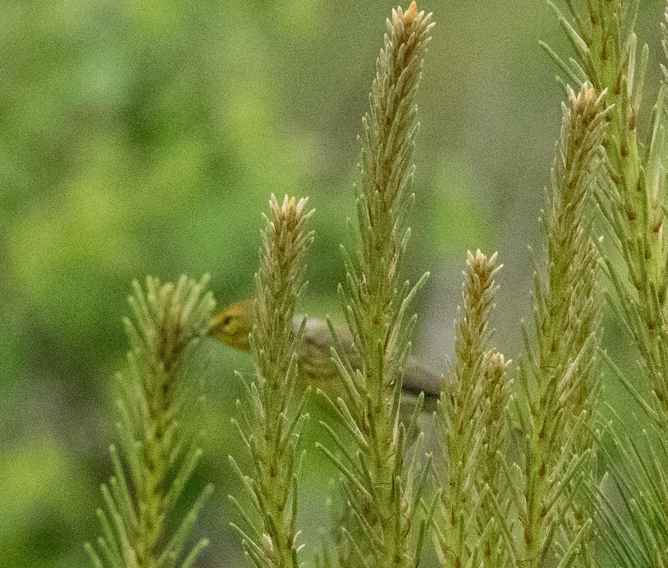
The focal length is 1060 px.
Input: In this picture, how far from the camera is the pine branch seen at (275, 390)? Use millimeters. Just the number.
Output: 523
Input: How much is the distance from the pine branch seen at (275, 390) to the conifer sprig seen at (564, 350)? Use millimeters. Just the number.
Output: 148
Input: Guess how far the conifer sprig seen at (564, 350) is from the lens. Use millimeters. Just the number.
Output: 538
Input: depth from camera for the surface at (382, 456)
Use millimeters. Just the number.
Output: 518
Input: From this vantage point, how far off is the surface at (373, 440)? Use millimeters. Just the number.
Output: 517
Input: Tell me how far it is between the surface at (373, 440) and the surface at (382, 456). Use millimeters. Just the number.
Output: 9
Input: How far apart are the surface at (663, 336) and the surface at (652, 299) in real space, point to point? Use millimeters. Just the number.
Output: 21
